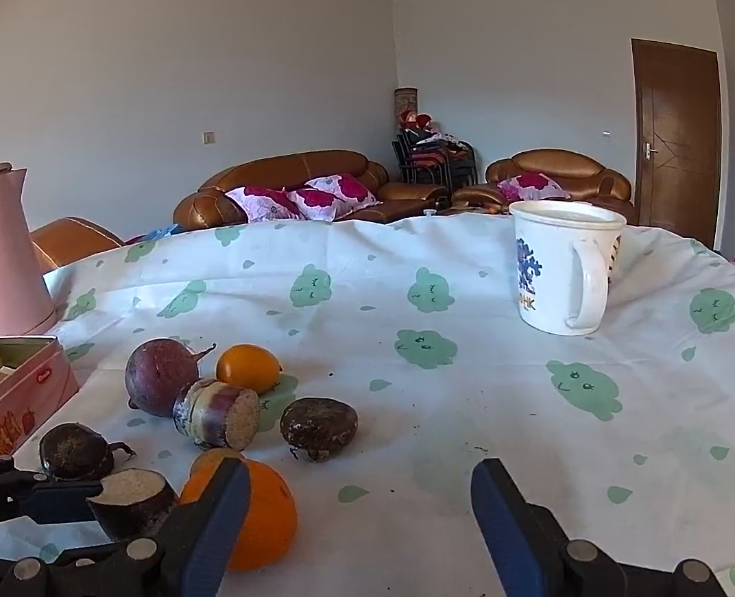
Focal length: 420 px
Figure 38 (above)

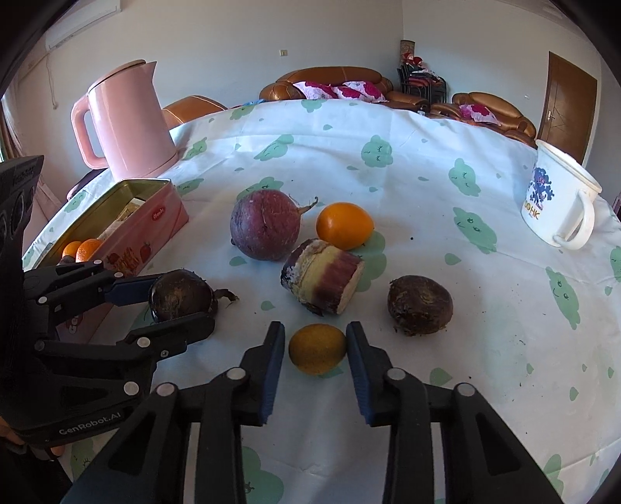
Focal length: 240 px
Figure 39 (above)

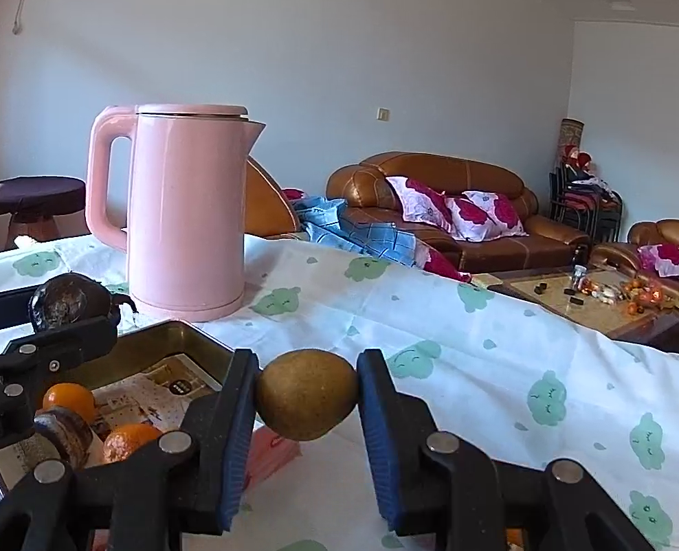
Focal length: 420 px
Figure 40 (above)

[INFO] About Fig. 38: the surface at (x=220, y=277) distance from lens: 46 cm.
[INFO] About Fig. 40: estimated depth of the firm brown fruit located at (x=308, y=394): 10 cm.
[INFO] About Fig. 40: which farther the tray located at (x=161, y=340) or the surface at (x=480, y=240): The surface at (x=480, y=240).
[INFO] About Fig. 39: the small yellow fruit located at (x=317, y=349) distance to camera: 10 cm.
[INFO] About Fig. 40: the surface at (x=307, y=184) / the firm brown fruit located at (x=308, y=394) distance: 278 cm.
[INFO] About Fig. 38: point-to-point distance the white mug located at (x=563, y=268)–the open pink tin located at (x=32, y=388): 41 cm.
